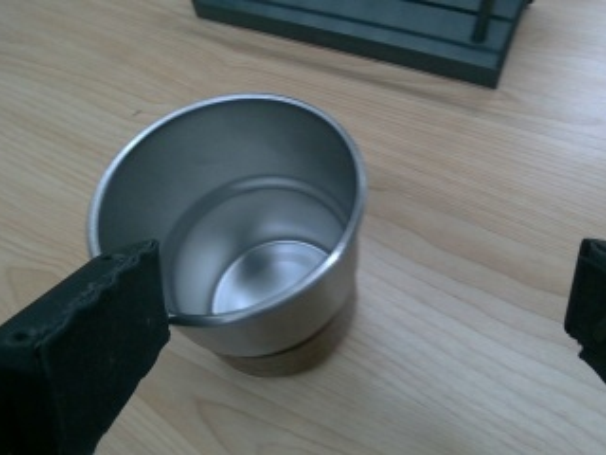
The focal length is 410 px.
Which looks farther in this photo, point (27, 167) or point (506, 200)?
point (27, 167)

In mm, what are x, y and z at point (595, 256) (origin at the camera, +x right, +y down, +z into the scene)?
(55, 6, 73)

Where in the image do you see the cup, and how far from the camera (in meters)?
[233,228], 0.183 meters

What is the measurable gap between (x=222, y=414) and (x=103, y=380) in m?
0.108

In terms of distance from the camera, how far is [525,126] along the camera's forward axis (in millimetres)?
219

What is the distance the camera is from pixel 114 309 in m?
0.072

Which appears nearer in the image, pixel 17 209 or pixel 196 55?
pixel 17 209

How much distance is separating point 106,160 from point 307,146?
0.161 m

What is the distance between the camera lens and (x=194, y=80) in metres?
0.281

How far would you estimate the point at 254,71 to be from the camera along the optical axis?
0.277 meters

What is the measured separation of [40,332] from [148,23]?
13.03 inches

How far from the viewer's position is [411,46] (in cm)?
24.6

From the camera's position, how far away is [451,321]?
6.70 inches

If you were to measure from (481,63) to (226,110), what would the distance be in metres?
0.165

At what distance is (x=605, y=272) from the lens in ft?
0.233

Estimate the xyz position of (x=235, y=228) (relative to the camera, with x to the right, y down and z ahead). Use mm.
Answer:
(-29, 0, 184)

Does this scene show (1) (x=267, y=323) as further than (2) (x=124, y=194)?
No

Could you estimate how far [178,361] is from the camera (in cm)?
18.0
